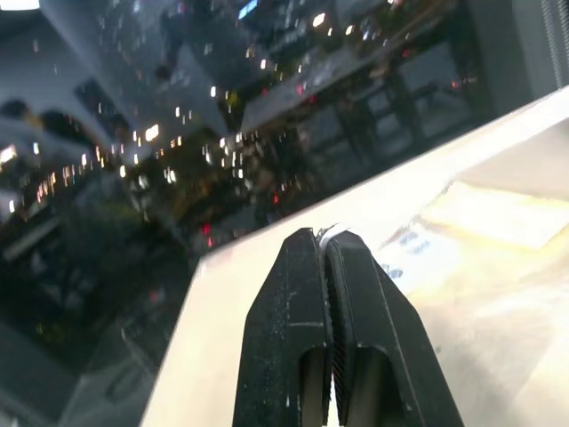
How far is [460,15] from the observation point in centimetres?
86.9

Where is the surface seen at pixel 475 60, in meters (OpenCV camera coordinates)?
(0.481, -0.388, 0.877)

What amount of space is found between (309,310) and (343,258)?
0.053ft

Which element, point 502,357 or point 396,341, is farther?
point 502,357

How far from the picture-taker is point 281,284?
7.2 centimetres

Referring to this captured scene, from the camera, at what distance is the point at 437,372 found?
5.7 cm

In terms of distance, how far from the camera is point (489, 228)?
29.0 centimetres

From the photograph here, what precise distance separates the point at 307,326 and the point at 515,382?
19.7 cm

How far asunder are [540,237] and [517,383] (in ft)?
0.396

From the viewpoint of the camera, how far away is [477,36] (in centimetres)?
84.5

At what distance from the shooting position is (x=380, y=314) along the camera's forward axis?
6.4cm

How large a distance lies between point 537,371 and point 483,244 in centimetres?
11.1

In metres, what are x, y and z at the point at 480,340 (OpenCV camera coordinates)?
(0.126, 0.081, 0.223)

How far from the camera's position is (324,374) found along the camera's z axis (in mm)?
62

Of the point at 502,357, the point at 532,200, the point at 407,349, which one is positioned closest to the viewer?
the point at 407,349

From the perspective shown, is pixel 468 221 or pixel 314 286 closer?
pixel 314 286

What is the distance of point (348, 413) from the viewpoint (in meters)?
0.066

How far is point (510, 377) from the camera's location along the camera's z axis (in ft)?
0.646

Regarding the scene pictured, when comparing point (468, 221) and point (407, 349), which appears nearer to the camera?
point (407, 349)

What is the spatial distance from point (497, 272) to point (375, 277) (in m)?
0.234

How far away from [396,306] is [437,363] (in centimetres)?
1.2

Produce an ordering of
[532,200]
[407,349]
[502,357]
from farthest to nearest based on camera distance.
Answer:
1. [532,200]
2. [502,357]
3. [407,349]

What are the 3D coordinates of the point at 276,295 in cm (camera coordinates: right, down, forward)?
(-0.2, 1.6, 7.0)
